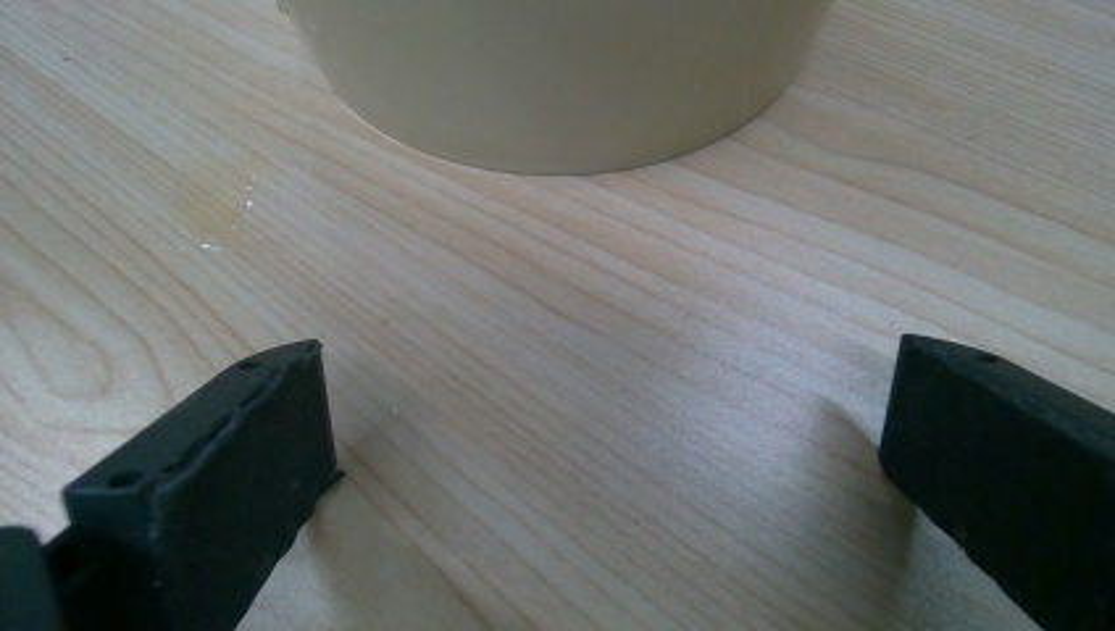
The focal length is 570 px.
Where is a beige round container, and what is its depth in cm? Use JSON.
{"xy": [527, 85], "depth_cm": 10.3}
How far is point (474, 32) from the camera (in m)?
0.094
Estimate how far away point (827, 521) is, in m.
0.092
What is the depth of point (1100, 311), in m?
0.109
